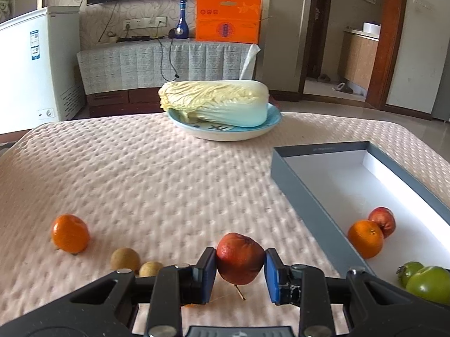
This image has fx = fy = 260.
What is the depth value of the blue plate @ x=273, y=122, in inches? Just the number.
17
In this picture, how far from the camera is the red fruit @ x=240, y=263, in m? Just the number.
0.14
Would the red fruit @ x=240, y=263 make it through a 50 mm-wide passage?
Yes.
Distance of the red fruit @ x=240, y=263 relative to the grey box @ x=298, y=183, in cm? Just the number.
16
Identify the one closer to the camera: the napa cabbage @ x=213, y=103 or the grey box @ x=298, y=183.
grey box
